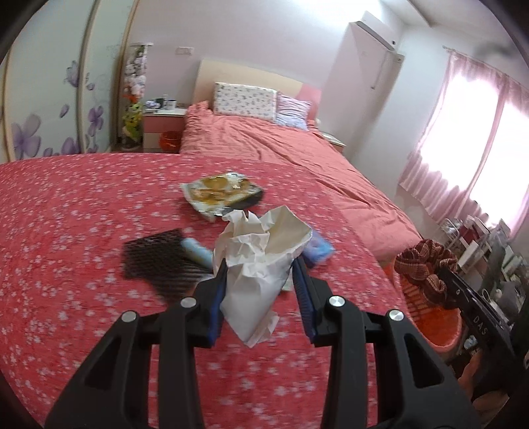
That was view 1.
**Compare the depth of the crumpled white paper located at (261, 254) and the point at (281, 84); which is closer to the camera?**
the crumpled white paper located at (261, 254)

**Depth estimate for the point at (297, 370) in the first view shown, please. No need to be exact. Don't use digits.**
sixteen centimetres

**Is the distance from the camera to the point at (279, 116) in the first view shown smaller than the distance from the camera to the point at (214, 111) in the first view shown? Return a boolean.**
false

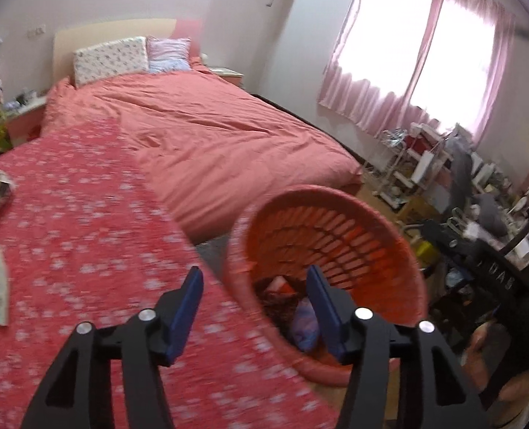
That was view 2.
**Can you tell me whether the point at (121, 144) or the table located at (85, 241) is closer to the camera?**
the table located at (85, 241)

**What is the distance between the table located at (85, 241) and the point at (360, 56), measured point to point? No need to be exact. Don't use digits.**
two hundred fifty-three centimetres

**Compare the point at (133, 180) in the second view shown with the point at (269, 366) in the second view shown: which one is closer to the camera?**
the point at (269, 366) in the second view shown

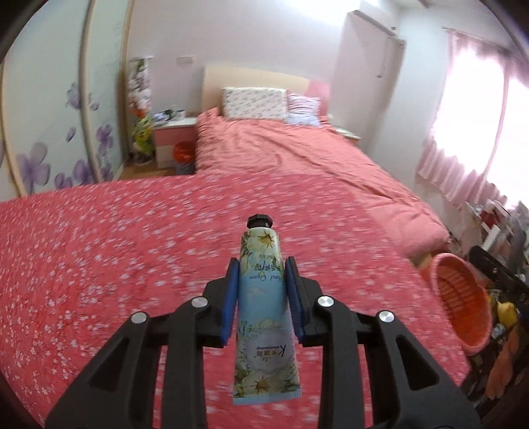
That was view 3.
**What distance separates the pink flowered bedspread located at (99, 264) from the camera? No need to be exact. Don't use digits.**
twenty-one centimetres

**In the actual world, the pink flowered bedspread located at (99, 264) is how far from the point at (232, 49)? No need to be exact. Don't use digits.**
two hundred seventeen centimetres

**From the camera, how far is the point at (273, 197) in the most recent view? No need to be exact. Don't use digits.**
forty centimetres

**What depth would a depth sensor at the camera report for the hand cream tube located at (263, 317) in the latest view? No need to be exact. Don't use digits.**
nine centimetres

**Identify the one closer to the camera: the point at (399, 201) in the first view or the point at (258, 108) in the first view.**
the point at (258, 108) in the first view

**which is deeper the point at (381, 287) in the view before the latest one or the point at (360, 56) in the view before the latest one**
the point at (360, 56) in the view before the latest one

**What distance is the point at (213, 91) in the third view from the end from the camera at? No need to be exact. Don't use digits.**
one hundred seventy-two centimetres

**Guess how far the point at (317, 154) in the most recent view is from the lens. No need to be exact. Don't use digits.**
one hundred thirty-seven centimetres

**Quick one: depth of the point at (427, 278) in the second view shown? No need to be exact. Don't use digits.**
ninety-nine centimetres

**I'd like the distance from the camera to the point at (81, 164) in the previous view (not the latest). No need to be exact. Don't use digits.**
twenty-two centimetres

